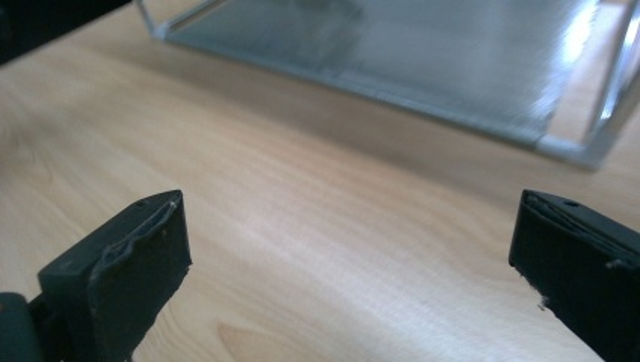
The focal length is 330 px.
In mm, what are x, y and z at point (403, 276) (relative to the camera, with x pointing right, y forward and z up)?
(46, 178, -52)

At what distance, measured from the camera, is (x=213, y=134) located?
0.280 metres

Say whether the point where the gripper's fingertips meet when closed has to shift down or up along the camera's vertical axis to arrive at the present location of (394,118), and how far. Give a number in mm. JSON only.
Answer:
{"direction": "up", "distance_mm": 58}

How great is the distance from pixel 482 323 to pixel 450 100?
0.170 metres

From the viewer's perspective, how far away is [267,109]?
11.49 inches

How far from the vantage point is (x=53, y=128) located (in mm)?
327

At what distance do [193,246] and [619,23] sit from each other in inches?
15.82

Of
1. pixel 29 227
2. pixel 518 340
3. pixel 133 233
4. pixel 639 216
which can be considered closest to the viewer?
pixel 133 233

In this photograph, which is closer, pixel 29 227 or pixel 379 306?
pixel 379 306

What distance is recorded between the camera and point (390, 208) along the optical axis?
8.13 inches

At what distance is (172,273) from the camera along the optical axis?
3.02 inches

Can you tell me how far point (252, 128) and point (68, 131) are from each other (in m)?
0.194

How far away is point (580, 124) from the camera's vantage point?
226 mm

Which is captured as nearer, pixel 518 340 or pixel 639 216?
pixel 518 340

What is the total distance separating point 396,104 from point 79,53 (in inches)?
16.86

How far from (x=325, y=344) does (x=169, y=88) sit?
11.75 inches

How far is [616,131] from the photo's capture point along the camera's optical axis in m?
0.191

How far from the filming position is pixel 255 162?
252 millimetres

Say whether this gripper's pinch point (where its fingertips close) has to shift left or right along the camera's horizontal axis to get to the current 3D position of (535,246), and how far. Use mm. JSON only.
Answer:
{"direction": "right", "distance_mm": 43}

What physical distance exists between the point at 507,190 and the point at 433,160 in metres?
0.049

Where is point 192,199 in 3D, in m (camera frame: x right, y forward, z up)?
(-0.091, 0.237, -0.013)

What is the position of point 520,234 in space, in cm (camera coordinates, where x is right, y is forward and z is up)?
(5.2, 8.3, -1.4)

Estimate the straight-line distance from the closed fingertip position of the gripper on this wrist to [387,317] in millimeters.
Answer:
85

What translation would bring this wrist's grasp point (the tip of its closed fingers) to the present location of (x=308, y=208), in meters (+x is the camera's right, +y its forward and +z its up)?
(-0.016, 0.104, -0.010)

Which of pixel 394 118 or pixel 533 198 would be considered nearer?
pixel 533 198

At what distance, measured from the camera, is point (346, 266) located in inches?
7.34

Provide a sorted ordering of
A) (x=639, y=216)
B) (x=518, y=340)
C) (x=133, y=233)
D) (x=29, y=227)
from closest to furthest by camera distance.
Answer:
(x=133, y=233) → (x=518, y=340) → (x=639, y=216) → (x=29, y=227)
